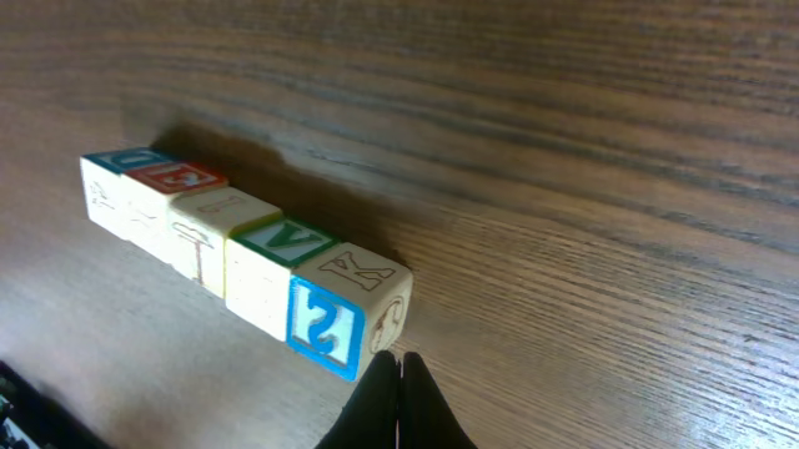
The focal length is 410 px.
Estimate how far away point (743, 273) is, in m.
0.096
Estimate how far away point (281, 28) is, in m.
0.142
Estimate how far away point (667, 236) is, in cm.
10.1
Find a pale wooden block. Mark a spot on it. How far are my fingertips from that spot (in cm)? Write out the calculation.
Where the fingertips would meet: at (395, 372), depth: about 9.5 cm
Pale wooden block: at (215, 213), depth: about 15.0 cm
Forward = object depth - fingertip depth = 15.0 - 9.5 = 5.5 cm
Right of the fingertips: about -6.7 cm
Down from the fingertips: about -3.8 cm
Straight-line distance = sqrt(forward^2 + right^2 + down^2) = sqrt(5.5^2 + (-6.7)^2 + (-3.8)^2) = 9.5 cm
